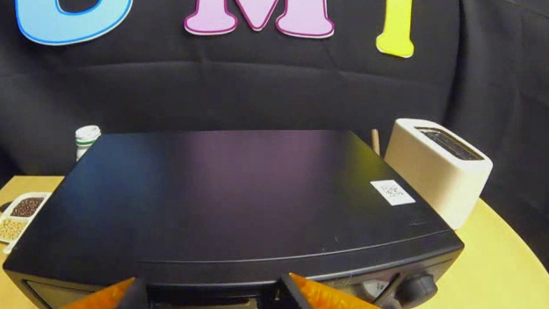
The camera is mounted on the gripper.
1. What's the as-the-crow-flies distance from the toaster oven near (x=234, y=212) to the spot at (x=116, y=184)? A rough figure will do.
A string stretched from the toaster oven near (x=234, y=212) to the spot at (x=116, y=184) would measure 0.10 meters.
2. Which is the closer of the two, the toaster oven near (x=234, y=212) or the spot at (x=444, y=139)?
Depth-wise, of the toaster oven near (x=234, y=212) and the spot at (x=444, y=139), the nearer is the toaster oven near (x=234, y=212).
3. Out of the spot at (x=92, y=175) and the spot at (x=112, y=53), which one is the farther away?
Of the spot at (x=92, y=175) and the spot at (x=112, y=53), the more distant from the viewpoint is the spot at (x=112, y=53).
